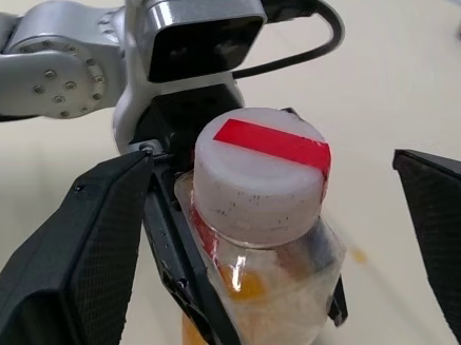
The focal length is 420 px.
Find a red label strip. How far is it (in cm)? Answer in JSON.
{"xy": [271, 141], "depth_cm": 11.8}
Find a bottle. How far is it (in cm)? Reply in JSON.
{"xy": [271, 252], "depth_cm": 12.0}
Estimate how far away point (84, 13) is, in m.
0.24
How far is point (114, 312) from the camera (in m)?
0.07
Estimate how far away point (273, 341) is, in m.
0.13
